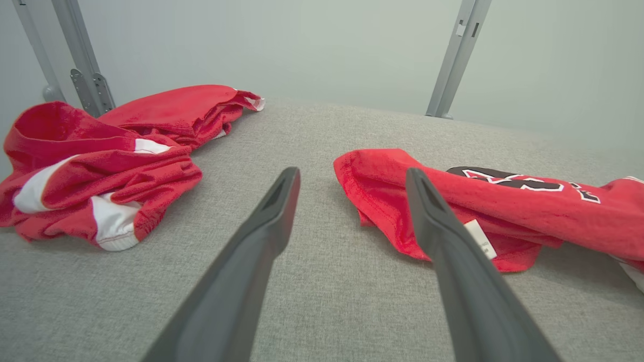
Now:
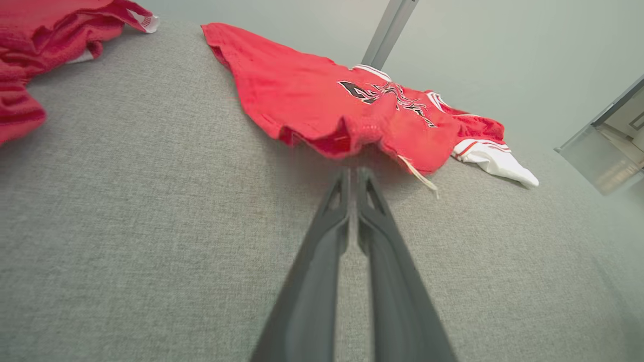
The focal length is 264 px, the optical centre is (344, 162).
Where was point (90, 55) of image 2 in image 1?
[224, 133]
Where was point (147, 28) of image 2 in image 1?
[257, 107]
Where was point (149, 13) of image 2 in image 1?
[258, 97]
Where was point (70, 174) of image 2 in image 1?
[217, 212]
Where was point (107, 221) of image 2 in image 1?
hidden
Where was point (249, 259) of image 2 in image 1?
[336, 274]
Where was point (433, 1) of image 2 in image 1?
[496, 33]
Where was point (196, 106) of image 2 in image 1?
[293, 160]
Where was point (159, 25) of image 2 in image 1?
[265, 104]
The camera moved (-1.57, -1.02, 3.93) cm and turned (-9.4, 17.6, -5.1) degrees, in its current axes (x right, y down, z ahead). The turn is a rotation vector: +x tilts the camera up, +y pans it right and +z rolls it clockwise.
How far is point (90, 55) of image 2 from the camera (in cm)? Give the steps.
Match in image 1: (224, 133)
Lens distortion: too large to triangulate
Depth by eye ≈ 20.9 cm
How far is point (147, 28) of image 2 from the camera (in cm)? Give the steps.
Match in image 1: (257, 107)
Lens distortion: too large to triangulate
Depth by eye ≈ 27.2 cm
